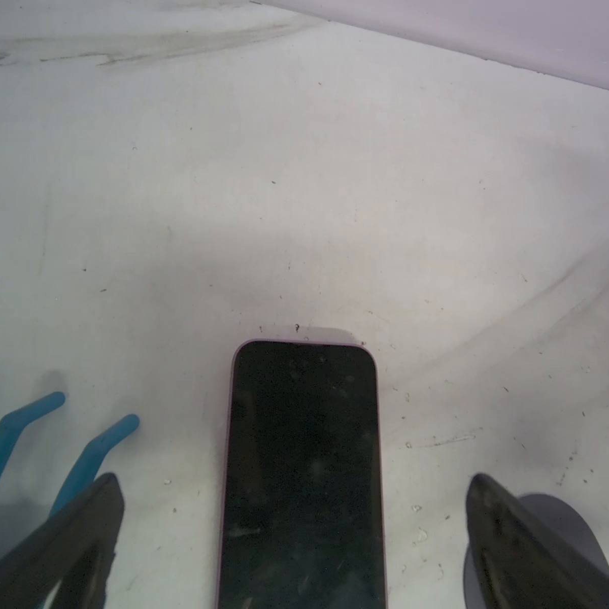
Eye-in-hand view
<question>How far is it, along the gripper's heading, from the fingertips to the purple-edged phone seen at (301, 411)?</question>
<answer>5.8 cm</answer>
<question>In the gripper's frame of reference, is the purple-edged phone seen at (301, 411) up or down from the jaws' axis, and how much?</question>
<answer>down: 2.7 cm</answer>
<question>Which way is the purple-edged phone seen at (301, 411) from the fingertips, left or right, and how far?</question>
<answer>right: 0.1 cm</answer>
